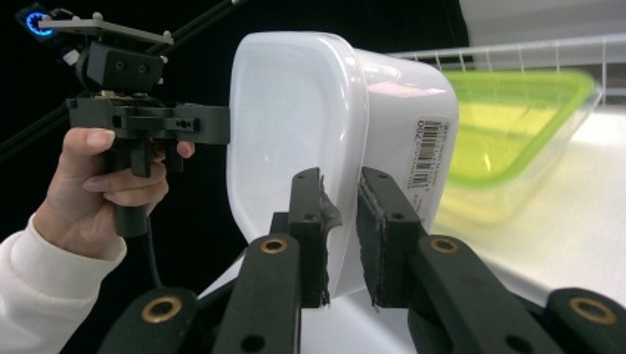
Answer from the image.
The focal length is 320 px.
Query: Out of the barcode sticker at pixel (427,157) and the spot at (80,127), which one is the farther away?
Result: spot at (80,127)
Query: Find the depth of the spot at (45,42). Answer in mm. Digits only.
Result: 874
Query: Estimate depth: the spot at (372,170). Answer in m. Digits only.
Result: 0.103
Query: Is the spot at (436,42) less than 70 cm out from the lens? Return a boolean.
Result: False
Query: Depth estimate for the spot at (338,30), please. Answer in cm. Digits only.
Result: 133.0
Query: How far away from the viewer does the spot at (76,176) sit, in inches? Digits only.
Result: 9.4
